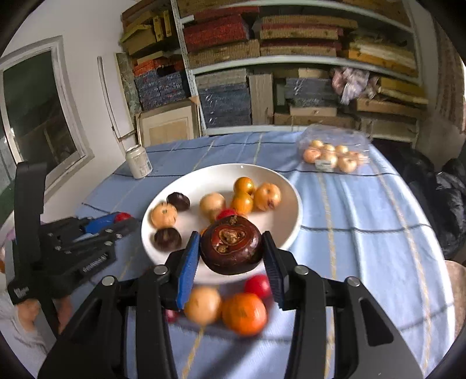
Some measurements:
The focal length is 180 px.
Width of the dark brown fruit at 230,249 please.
1.5 inches
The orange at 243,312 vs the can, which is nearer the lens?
The orange
